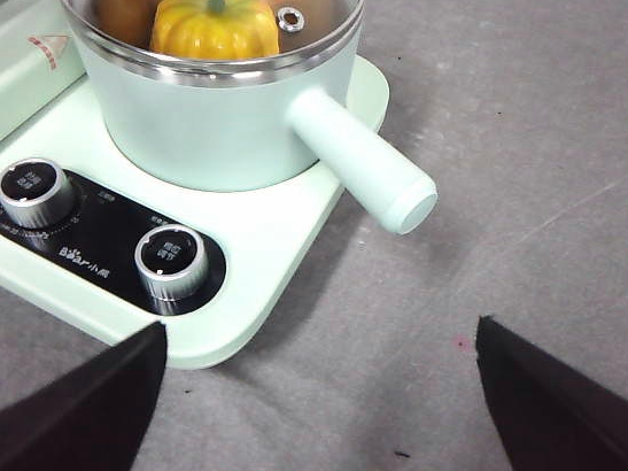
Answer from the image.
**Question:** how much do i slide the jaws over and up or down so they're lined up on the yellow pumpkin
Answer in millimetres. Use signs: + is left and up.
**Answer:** (+63, +65)

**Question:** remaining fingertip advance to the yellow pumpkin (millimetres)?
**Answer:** 226

